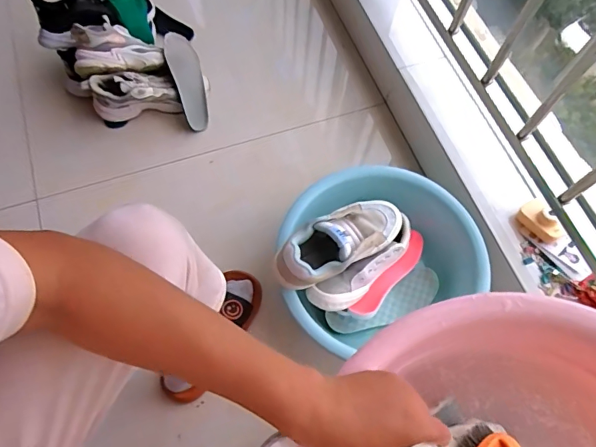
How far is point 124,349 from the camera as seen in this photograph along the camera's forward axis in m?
0.32

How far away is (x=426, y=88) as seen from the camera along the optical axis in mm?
944

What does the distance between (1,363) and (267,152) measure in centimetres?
72.5

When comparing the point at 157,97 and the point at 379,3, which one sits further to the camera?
the point at 379,3

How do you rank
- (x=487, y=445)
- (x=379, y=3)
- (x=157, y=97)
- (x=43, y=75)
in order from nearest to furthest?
(x=487, y=445) → (x=157, y=97) → (x=43, y=75) → (x=379, y=3)

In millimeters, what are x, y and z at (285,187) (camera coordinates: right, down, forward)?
(-28, -77, 959)

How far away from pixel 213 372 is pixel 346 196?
1.861 ft

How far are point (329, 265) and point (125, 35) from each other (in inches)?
26.83

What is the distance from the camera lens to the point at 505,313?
0.45 m

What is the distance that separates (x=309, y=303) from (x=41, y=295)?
1.739 feet

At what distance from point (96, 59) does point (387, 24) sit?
2.476 feet

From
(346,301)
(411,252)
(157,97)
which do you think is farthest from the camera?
(157,97)

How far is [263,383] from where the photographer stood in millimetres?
328

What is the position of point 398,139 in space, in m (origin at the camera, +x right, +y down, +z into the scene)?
(0.263, -0.221, 1.168)

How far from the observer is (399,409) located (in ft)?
1.12

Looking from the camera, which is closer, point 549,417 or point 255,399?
point 255,399

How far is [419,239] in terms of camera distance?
0.87 meters

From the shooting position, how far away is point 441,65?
3.147 ft

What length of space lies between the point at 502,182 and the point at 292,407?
0.69 m

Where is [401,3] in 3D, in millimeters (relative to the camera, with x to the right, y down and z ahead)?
(268, -574, 1159)

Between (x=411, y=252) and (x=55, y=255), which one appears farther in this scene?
(x=411, y=252)

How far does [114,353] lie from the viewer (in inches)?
12.73

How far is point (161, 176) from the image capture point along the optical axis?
97.5 centimetres
